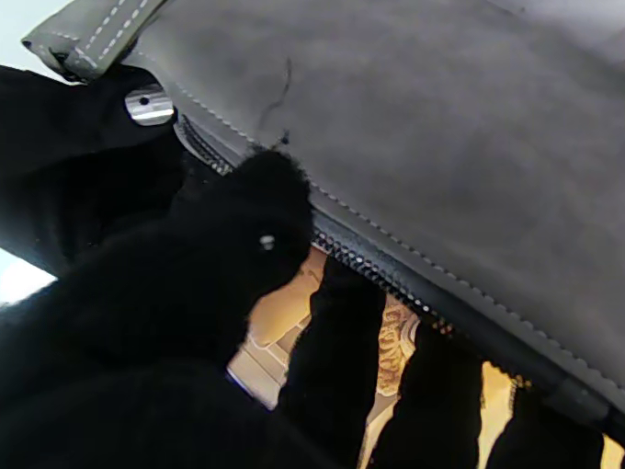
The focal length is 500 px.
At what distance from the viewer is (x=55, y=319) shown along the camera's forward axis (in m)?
0.07

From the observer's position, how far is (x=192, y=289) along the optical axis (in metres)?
0.07

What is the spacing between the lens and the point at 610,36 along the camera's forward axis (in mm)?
197

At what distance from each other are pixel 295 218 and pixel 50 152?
0.14m

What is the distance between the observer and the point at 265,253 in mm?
79

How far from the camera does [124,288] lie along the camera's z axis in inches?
2.75

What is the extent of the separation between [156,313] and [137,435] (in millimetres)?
16

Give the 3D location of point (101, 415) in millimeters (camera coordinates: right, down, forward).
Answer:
(-22, 20, 59)

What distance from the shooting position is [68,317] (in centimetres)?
6.7

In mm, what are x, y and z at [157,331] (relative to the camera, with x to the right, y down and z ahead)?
(-19, 12, 69)

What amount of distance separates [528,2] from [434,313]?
0.18 metres

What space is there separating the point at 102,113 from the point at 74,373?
0.476 ft

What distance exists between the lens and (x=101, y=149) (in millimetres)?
193

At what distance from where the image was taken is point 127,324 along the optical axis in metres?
0.07

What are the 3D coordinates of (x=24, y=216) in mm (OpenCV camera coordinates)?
(-104, -7, 202)

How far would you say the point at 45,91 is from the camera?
19.7 cm
